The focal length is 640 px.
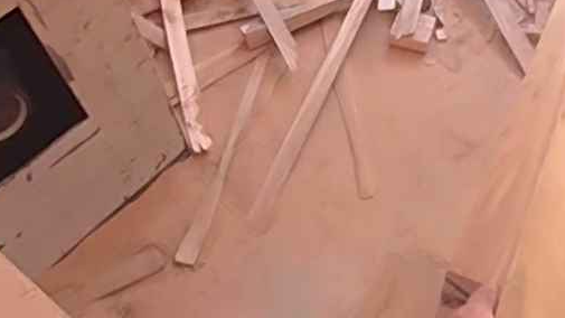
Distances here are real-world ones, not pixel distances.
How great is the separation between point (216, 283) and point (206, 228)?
0.513 feet

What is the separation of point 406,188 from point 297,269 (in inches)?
13.89

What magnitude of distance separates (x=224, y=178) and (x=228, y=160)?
0.057 meters

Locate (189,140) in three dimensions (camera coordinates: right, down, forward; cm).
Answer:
(-23.8, -4.6, 181.4)

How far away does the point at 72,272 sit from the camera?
1665 millimetres

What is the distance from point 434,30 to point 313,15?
0.368m

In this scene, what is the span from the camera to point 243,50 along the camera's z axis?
199.2 cm

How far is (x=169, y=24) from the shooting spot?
205.0 cm

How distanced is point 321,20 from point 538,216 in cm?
160.1

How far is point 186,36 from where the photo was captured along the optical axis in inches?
81.16

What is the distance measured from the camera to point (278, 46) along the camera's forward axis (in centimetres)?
196.0

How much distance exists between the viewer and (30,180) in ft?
4.767

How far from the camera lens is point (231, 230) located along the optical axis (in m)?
1.675

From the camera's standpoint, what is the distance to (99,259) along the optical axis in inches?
66.38

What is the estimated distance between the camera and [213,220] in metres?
1.702

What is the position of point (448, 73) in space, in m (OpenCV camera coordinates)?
(0.490, -0.250, 1.852)

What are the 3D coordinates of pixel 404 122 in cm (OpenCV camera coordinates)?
(34.9, -10.1, 179.3)
